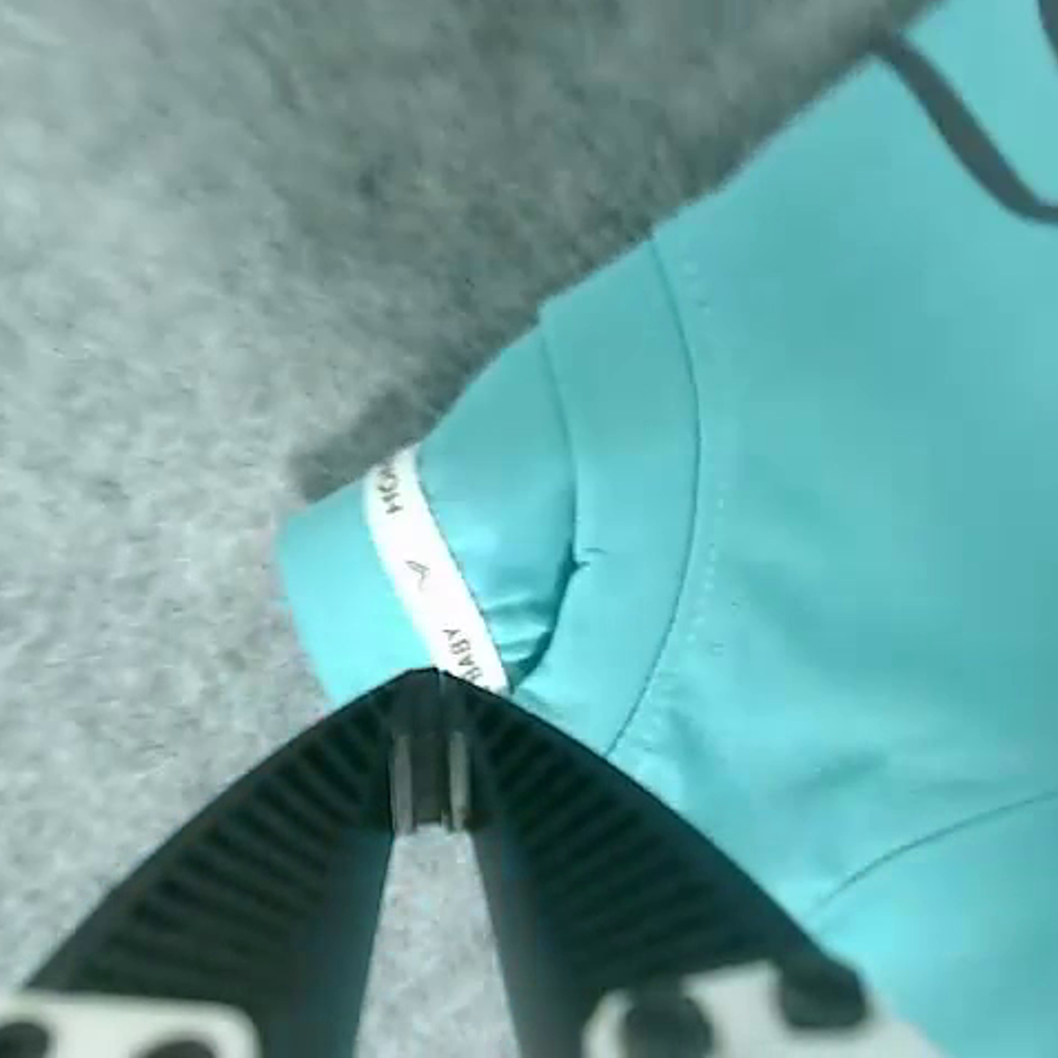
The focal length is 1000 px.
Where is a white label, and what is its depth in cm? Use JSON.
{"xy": [420, 577], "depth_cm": 17.4}
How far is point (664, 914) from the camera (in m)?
0.09
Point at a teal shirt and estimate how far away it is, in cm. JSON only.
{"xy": [857, 546], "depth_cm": 16.7}
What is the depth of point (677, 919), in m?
0.09
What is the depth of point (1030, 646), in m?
0.17
